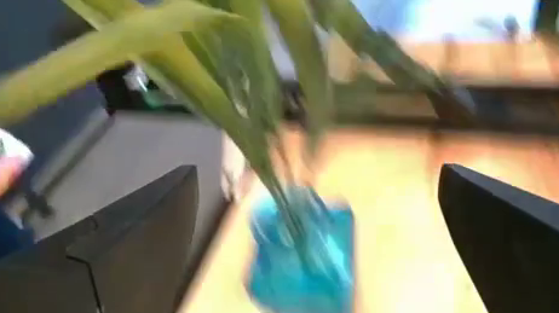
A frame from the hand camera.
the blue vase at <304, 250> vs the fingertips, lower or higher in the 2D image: Lower.
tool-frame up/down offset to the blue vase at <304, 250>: Down by 10 cm.
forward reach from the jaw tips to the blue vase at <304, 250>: 10 cm.
